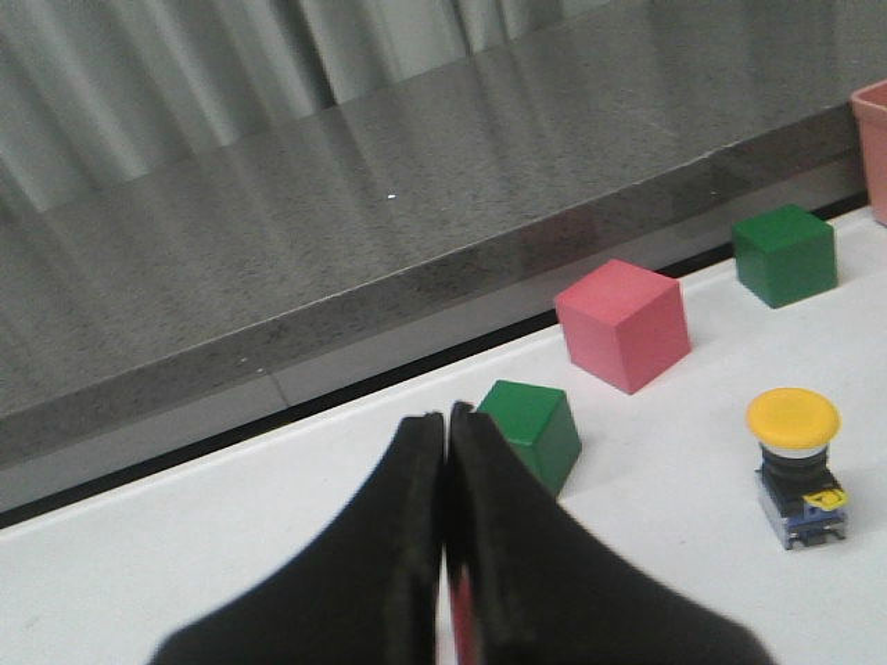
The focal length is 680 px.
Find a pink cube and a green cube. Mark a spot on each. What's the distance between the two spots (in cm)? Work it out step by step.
Pink cube: at (624, 322), depth ≈ 43.6 cm
Green cube: at (783, 248), depth ≈ 46.7 cm
Difference across the image ≈ 12.6 cm
Depth difference = 46.7 - 43.6 = 3.1 cm
Distance = √(difference across the image² + depth difference²) = √(12.6² + 3.1²) = 13.0 cm
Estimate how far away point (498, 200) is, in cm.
55.8
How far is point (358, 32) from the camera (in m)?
1.055
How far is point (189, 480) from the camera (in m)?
0.535
